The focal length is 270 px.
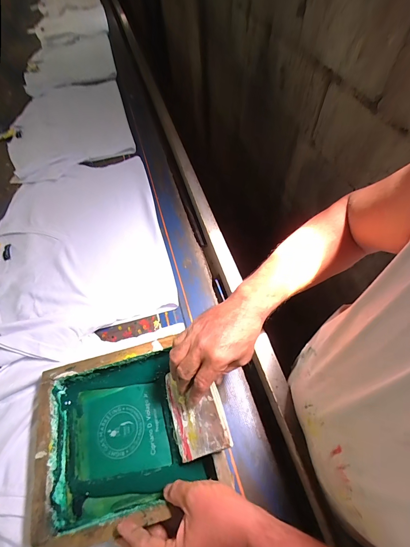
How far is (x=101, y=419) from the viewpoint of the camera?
1.456 feet

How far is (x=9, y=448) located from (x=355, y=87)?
1.071 meters

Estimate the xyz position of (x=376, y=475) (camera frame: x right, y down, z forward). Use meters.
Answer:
(0.165, 0.194, 0.259)

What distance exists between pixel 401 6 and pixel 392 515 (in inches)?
32.73

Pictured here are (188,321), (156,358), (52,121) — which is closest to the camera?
(156,358)

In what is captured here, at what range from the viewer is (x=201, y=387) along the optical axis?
0.366 m

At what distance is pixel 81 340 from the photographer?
1.681 ft

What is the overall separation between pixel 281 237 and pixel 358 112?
2.942 ft

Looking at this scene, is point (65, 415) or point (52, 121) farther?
point (52, 121)

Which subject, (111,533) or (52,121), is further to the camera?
(52,121)

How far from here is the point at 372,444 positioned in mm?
263

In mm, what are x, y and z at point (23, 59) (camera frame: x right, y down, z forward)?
(-860, -1011, 1271)

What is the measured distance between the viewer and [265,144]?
1.250m

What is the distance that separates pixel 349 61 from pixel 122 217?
2.236 feet

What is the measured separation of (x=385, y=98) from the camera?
2.091 feet

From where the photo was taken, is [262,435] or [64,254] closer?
[262,435]

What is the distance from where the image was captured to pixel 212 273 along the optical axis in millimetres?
599

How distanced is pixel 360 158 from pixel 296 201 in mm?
449

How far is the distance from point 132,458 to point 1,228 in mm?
629

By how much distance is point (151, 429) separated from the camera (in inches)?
16.96

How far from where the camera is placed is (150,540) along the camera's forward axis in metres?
0.311

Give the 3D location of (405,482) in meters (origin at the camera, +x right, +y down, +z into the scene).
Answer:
(0.172, 0.179, 0.231)

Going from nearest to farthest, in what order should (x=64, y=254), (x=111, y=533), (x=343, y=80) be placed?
(x=111, y=533), (x=64, y=254), (x=343, y=80)
